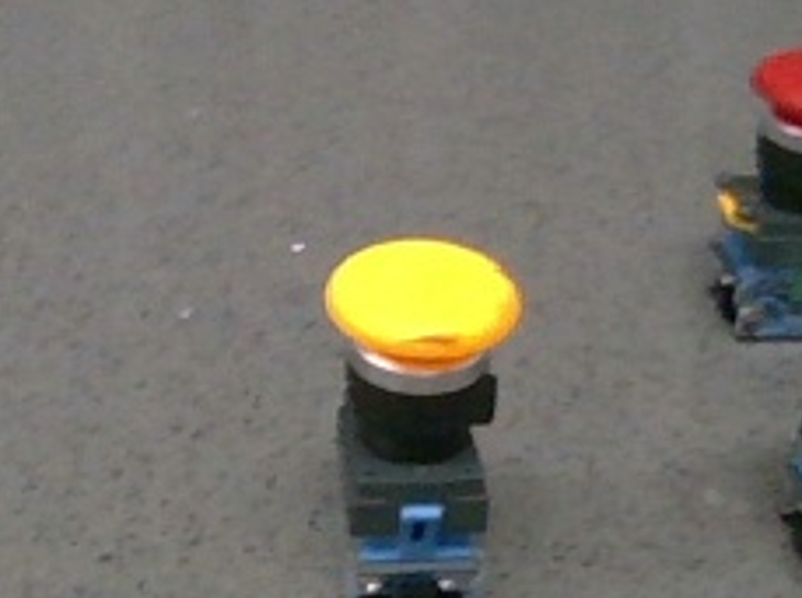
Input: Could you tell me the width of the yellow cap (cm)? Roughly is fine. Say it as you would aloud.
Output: Four centimetres
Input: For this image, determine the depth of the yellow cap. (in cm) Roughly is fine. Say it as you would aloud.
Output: Twenty-seven centimetres
